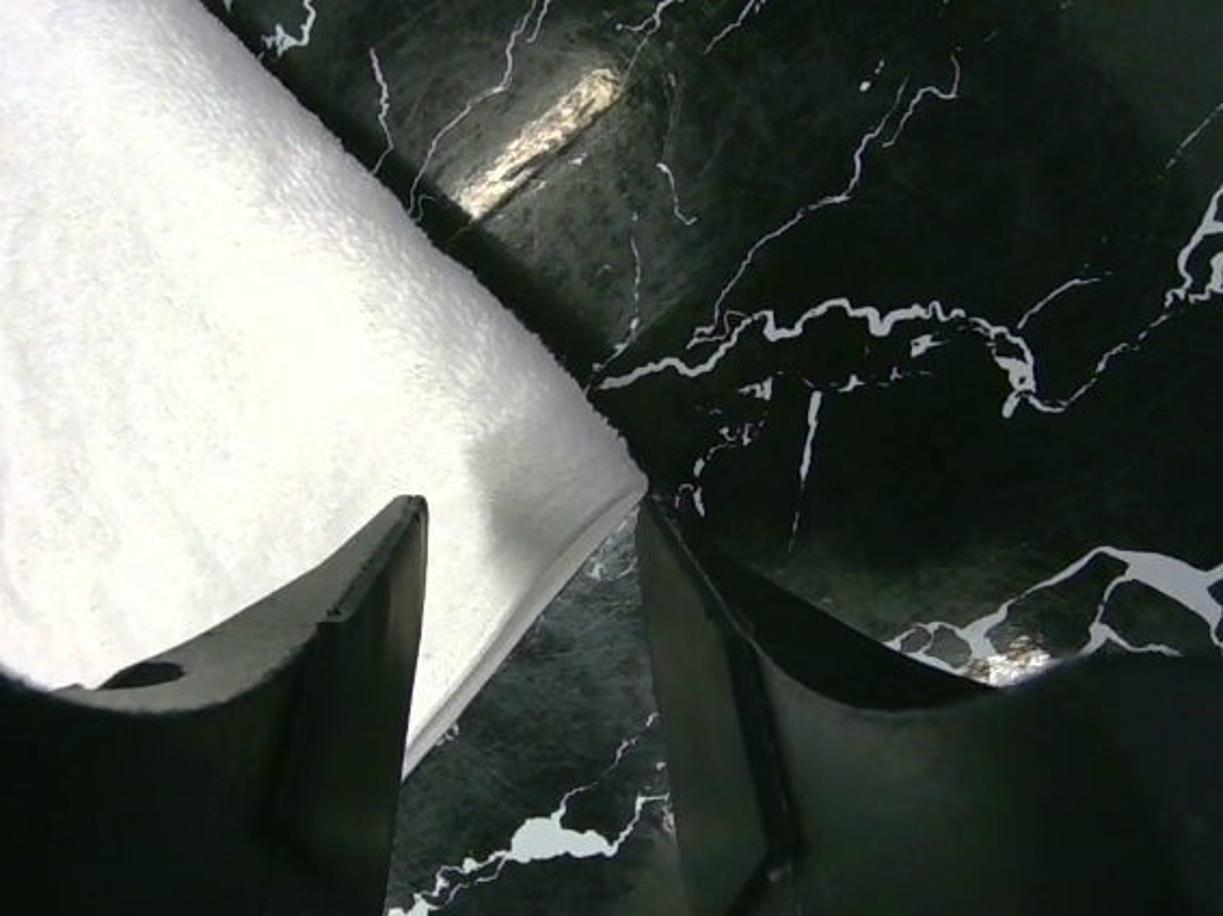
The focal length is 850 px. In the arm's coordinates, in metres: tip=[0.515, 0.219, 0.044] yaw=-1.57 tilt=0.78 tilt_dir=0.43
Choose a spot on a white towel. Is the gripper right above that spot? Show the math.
White towel: at (154, 344)
Spot straight below the gripper: (567, 490)
Offset right in the image: about -0.115 m
Offset up in the image: about 0.025 m
Image right, in the arm's axes = (cos(yaw), sin(yaw)) = (cos(-1.57), sin(-1.57)) = (0.001, -1.000)
Image up, in the arm's axes = (-sin(yaw), cos(yaw)) = (1.000, 0.001)
Move = offset right * image right + offset up * image up = -0.115 * (0.001, -1.000) + 0.025 * (1.000, 0.001) = (0.025, 0.115) m
Target = tip + move = (0.515, 0.219) + (0.025, 0.115) = (0.540, 0.334) m
Length of the move = sqrt(0.025^2 + 0.115^2) = 0.118 m
Lined up (within 0.02 m)? 0.118 >= 0.02, so no
